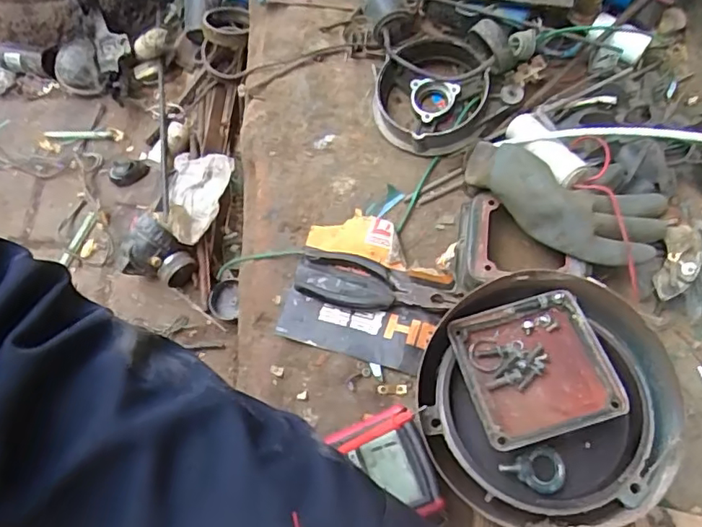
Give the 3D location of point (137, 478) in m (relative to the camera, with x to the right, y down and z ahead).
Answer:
(-0.075, 0.075, 0.201)

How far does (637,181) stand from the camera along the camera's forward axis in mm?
570

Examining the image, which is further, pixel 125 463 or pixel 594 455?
pixel 594 455

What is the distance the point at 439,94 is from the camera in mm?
642

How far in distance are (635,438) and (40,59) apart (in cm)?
100.9

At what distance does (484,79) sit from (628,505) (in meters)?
0.424

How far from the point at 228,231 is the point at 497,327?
0.447 metres

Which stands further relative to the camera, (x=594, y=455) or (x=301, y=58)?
(x=301, y=58)

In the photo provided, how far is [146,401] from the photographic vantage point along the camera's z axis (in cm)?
21.0

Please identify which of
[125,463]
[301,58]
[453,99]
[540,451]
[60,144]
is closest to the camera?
[125,463]

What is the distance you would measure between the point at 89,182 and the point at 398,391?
593mm

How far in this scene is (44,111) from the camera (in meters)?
0.918

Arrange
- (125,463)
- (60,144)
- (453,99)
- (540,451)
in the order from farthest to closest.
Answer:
(60,144) → (453,99) → (540,451) → (125,463)

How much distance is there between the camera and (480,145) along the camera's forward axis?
21.51 inches

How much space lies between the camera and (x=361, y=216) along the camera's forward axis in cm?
60.1

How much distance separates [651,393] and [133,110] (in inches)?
32.49

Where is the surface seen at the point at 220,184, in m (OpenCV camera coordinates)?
(-0.181, -0.110, 0.791)

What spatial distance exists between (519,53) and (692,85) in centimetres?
21.2

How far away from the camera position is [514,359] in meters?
0.453

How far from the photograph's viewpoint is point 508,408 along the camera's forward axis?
444 millimetres

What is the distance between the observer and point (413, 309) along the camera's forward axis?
552 millimetres

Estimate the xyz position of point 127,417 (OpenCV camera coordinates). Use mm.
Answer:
(-79, 55, 203)

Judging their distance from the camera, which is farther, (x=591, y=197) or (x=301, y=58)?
(x=301, y=58)
